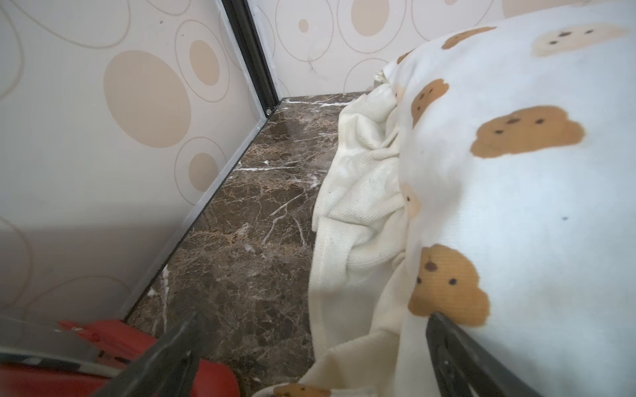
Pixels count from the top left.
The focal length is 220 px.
In which lateral direction, left or right, does the floppy ruffle at 358,192 sit relative to the gripper?
=> right
How much more forward travel do the fingers need to be level with the floppy ruffle at 358,192 (centimetres)?
=> 12 cm
